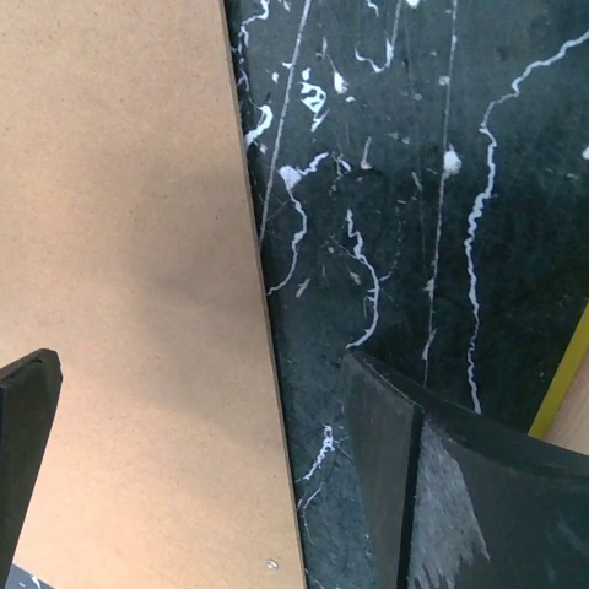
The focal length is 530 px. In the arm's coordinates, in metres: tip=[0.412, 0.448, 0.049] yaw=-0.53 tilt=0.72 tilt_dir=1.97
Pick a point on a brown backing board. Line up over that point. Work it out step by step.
Brown backing board: at (5, 135)
Where the gripper would land: (238, 331)
Gap right in the picture ≈ -0.096 m
Gap up in the picture ≈ 0.051 m
Picture right, in the arm's axes = (cos(yaw), sin(yaw)) = (cos(-0.53), sin(-0.53)) = (0.863, -0.506)
Picture up, in the arm's axes = (-sin(yaw), cos(yaw)) = (0.506, 0.863)
Move = gap right × picture right + gap up × picture up = -0.096 × (0.863, -0.506) + 0.051 × (0.506, 0.863) = (-0.057, 0.093) m
Goal = tip + move = (0.412, 0.448) + (-0.057, 0.093) = (0.355, 0.541) m
Length of the move = √((-0.057)² + 0.093²) = 0.109 m
Lined up to begin with (within 0.02 m)? 0.109 ≥ 0.02, so no
